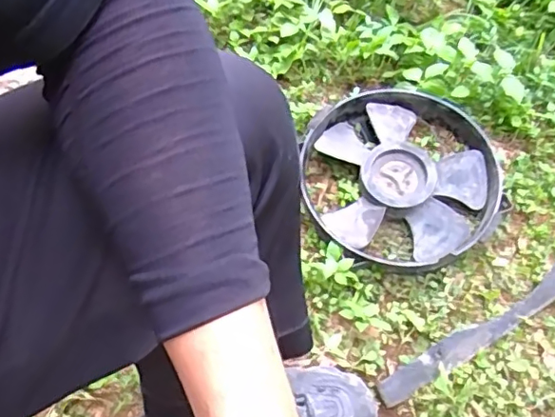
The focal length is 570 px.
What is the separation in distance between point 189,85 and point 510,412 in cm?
64.6

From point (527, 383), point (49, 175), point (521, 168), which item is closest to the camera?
point (49, 175)

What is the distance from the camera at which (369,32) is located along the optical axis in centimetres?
97.5

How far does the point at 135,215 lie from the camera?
26.5cm

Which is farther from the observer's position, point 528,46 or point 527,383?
point 528,46

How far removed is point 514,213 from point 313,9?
46.8cm

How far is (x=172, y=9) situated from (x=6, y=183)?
0.14 m

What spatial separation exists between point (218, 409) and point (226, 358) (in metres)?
0.02

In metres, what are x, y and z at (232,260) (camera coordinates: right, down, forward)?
(-0.021, 0.024, 0.264)

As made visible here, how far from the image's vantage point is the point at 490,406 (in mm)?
716

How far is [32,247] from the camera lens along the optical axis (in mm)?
332

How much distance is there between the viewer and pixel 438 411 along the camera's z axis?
0.71 meters

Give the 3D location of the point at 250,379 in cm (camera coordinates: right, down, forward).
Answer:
(-1.2, 7.9, 26.4)

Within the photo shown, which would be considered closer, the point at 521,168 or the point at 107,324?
the point at 107,324

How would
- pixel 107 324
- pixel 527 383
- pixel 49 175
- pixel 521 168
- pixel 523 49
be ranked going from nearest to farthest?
pixel 49 175 < pixel 107 324 < pixel 527 383 < pixel 521 168 < pixel 523 49

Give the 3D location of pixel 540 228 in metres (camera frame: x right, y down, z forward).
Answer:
(0.387, 0.030, 0.813)

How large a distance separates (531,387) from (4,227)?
2.182 ft

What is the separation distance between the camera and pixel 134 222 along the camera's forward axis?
266 millimetres

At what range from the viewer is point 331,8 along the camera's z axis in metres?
1.01

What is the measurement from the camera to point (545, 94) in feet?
2.90

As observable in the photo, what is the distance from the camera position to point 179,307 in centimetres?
26.0

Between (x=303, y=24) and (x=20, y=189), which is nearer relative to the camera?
(x=20, y=189)

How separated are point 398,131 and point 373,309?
0.28 metres
